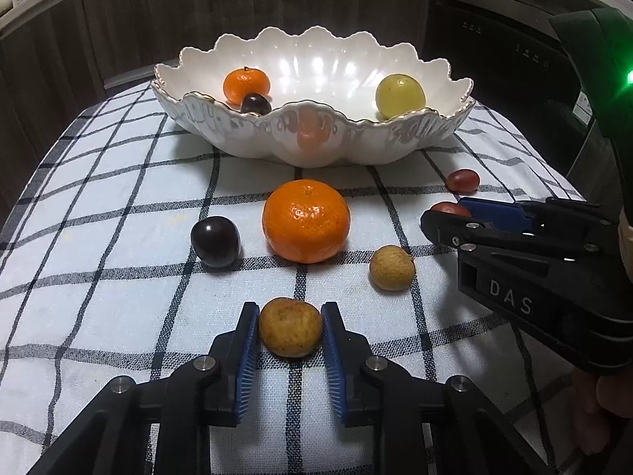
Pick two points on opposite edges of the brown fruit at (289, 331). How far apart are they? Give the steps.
Physical span ~ 2.5 cm
Opposite edges: (286, 359), (293, 298)
Span in pixels = sqrt((293 - 286)**2 + (359 - 298)**2) = 61 px
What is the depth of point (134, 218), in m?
0.17
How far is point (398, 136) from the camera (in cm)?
14.1
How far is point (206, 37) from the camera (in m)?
0.61
